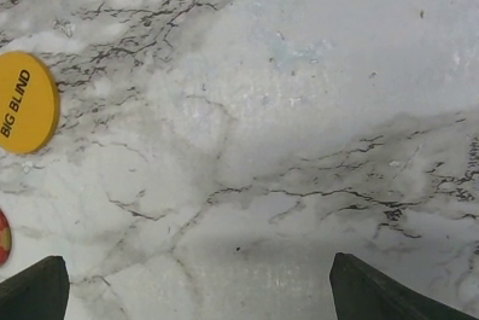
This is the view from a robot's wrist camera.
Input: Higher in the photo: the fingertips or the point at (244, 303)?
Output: In the photo, the fingertips appear higher than the point at (244, 303).
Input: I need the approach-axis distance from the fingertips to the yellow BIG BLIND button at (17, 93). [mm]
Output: 104 mm ahead.
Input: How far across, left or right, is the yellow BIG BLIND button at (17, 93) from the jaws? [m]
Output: Just about 0.088 m left.
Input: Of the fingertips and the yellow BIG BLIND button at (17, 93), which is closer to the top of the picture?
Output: The yellow BIG BLIND button at (17, 93) is nearer the top of the picture than the fingertips.
